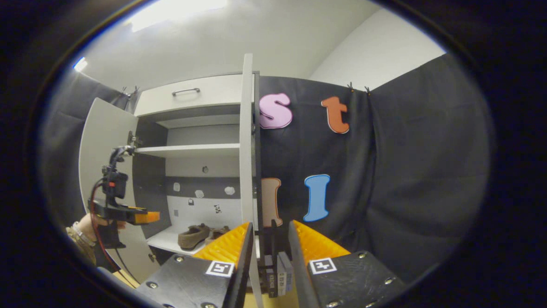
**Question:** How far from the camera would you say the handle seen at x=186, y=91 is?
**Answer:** approx. 44.1cm

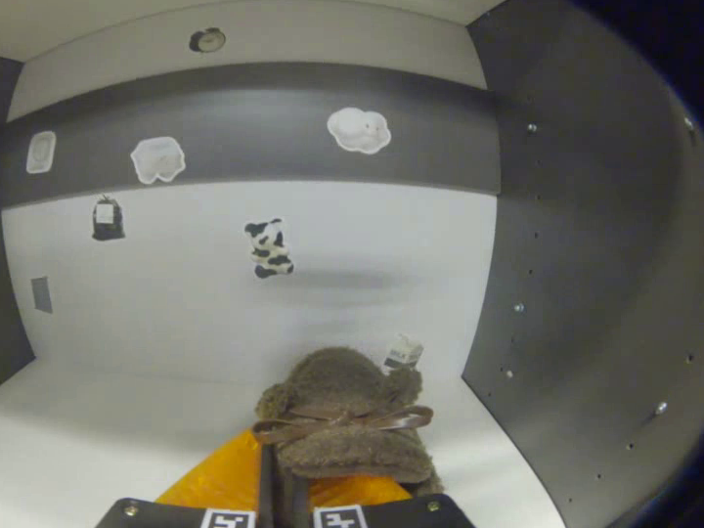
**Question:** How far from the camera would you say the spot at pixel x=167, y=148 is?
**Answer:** approx. 21.1cm

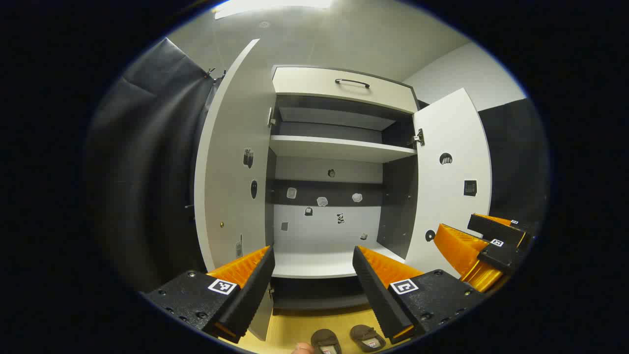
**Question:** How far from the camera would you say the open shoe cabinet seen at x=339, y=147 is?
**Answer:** approx. 47.4cm

